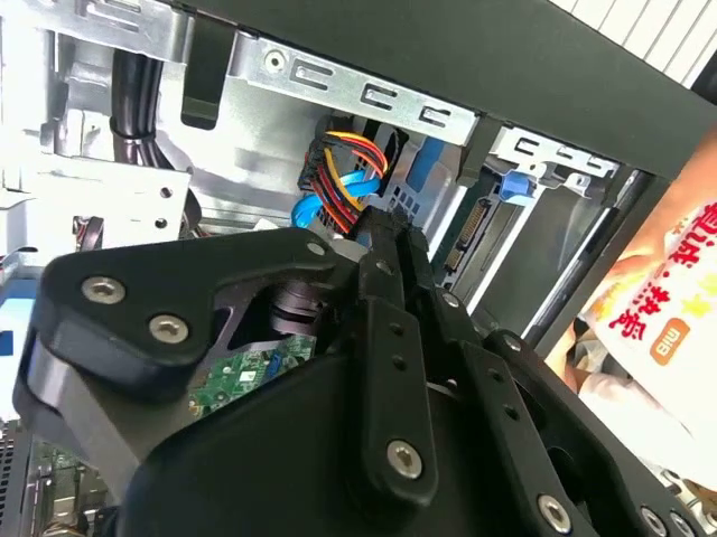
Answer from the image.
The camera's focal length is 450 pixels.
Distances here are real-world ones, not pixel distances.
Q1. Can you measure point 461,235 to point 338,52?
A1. About 11 centimeters, straight-line.

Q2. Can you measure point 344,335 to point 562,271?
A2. About 18 centimeters, straight-line.

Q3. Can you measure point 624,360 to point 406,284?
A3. About 75 centimeters, straight-line.

